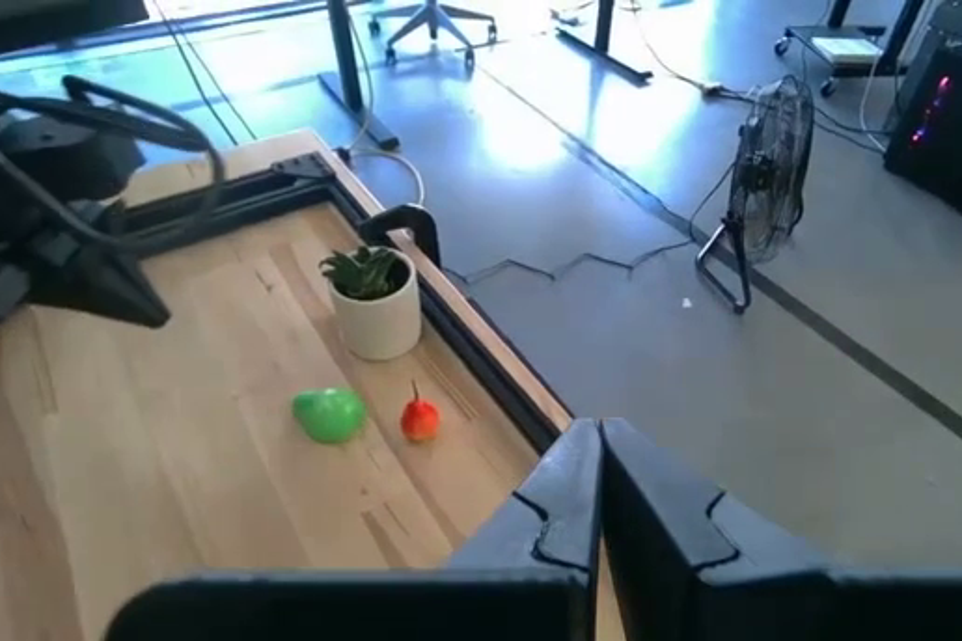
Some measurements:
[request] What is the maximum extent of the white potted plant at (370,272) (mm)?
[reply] Approximately 102 millimeters.
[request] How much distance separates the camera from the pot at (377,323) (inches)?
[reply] Approximately 20.4 inches.
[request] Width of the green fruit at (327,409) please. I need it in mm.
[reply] Approximately 57 millimeters.
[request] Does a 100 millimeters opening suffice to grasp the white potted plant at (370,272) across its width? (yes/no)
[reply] Yes.
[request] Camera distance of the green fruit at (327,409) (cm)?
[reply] Approximately 49.0 centimeters.
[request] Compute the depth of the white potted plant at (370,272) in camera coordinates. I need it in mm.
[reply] Approximately 518 millimeters.
